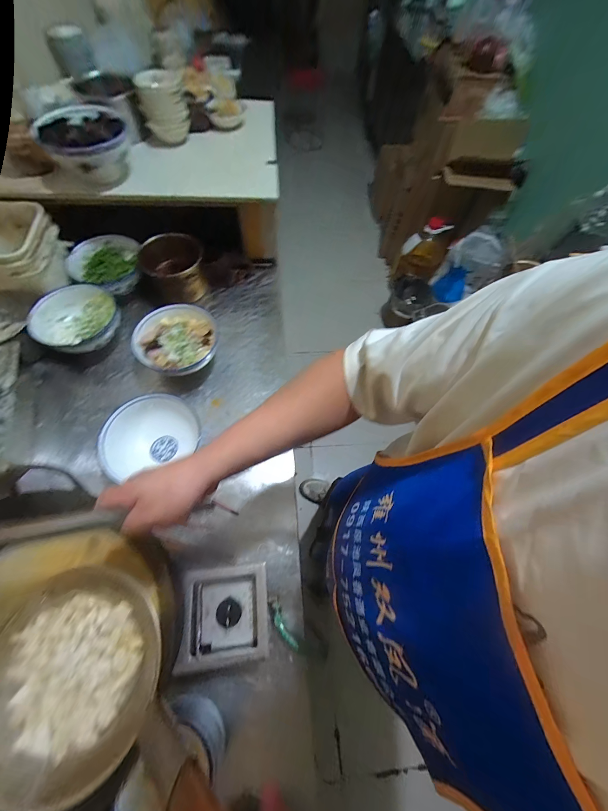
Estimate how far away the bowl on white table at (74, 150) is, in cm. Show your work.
Opposite edges: (33, 140), (130, 141)
Real size ~ 23.6 cm
Apparent size = sqrt((130 - 33)**2 + (141 - 140)**2) = 97 px
Focal length ~ 290 px
Distance from the camera = focal length * real size / apparent size = 290 * 23.6 / 97 = 70.6 cm
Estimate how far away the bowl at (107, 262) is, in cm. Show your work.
Opposite edges: (66, 265), (137, 265)
Real size ~ 20.2 cm
Apparent size = 137 - 66 = 71 px
Distance from the camera = focal length * real size / apparent size = 290 * 20.2 / 71 = 82.5 cm
